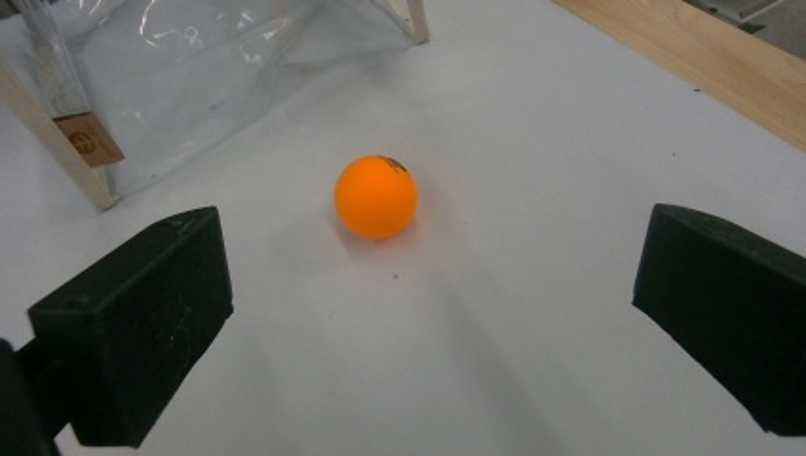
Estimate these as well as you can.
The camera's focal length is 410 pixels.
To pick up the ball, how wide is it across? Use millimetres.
Around 38 mm

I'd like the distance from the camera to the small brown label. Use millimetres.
Around 211 mm

